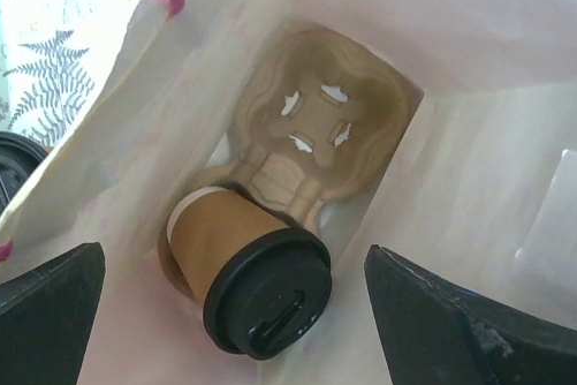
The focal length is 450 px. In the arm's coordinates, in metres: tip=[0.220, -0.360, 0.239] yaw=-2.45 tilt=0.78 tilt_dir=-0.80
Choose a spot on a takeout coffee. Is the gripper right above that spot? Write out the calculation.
Takeout coffee: pixel (256, 271)
Spot straight below the gripper: (257, 202)
Offset right in the image: about 0.003 m
Offset up in the image: about -0.027 m
Image right, in the arm's axes = (cos(yaw), sin(yaw)) = (cos(-2.45), sin(-2.45)) = (-0.770, -0.638)
Image up, in the arm's axes = (-sin(yaw), cos(yaw)) = (0.638, -0.770)
Move = offset right * image right + offset up * image up = 0.003 * (-0.770, -0.638) + (-0.027) * (0.638, -0.770) = (-0.020, 0.019) m
New position = tip + move = (0.220, -0.360) + (-0.020, 0.019) = (0.200, -0.341) m
Length of the move = sqrt((-0.020)^2 + 0.019^2) = 0.028 m
Lined up (within 0.02 m)? 0.028 >= 0.02, so no
